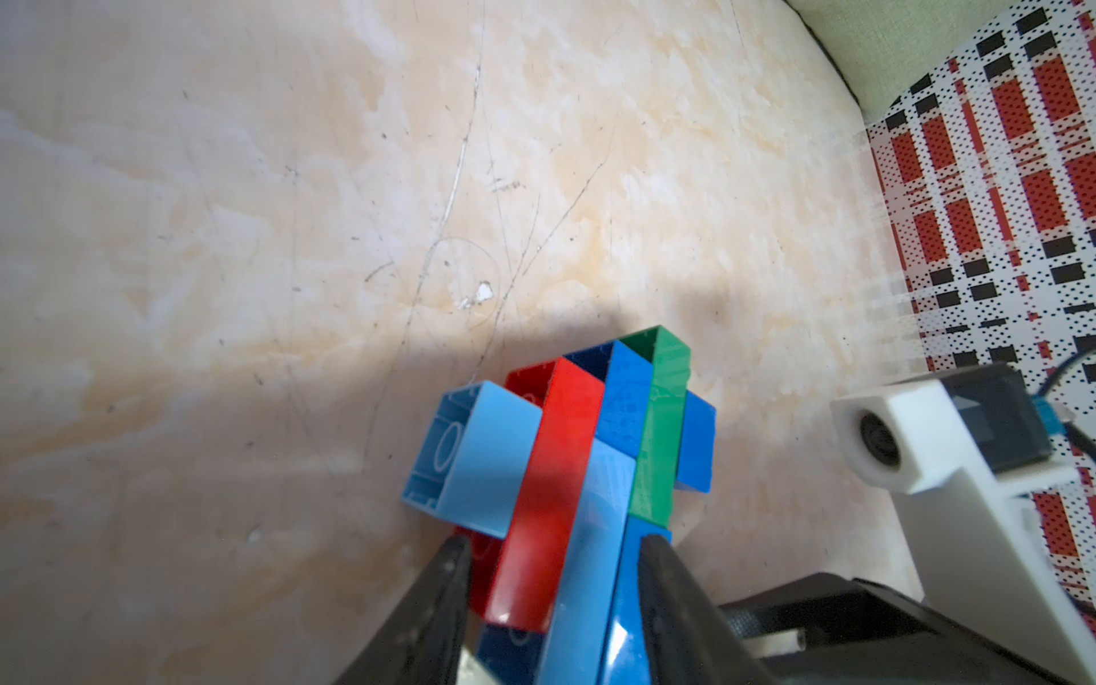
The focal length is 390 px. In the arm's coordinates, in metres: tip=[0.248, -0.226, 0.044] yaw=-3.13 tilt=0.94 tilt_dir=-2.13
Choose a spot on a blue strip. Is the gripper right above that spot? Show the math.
Blue strip: at (592, 563)
Going straight down, the gripper lands at: (547, 554)
Offset right in the picture ≈ 0.014 m
Offset up in the picture ≈ -0.003 m
Picture right, in the arm's axes = (cos(yaw), sin(yaw)) = (cos(-3.13), sin(-3.13)) = (-1.000, -0.012)
Picture up, in the arm's axes = (-sin(yaw), cos(yaw)) = (0.012, -1.000)
Move = offset right * picture right + offset up * picture up = 0.014 * (-1.000, -0.012) + (-0.003) * (0.012, -1.000) = (-0.014, 0.003) m
Goal = tip + move = (0.248, -0.226) + (-0.014, 0.003) = (0.234, -0.223) m
Length of the move = sqrt((-0.014)^2 + 0.003^2) = 0.014 m
Lined up (within 0.02 m)? 0.014 < 0.02, so yes
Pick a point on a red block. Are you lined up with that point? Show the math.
Red block: at (568, 427)
Going straight down, the gripper lands at: (547, 554)
Offset right in the picture ≈ 0.006 m
Offset up in the picture ≈ 0.030 m
Picture right, in the arm's axes = (cos(yaw), sin(yaw)) = (cos(-3.13), sin(-3.13)) = (-1.000, -0.012)
Picture up, in the arm's axes = (-sin(yaw), cos(yaw)) = (0.012, -1.000)
Move = offset right * picture right + offset up * picture up = 0.006 * (-1.000, -0.012) + 0.030 * (0.012, -1.000) = (-0.006, -0.030) m
Goal = tip + move = (0.248, -0.226) + (-0.006, -0.030) = (0.242, -0.256) m
Length of the move = sqrt((-0.006)^2 + (-0.030)^2) = 0.031 m
Lined up (within 0.02 m)? 0.031 >= 0.02, so no
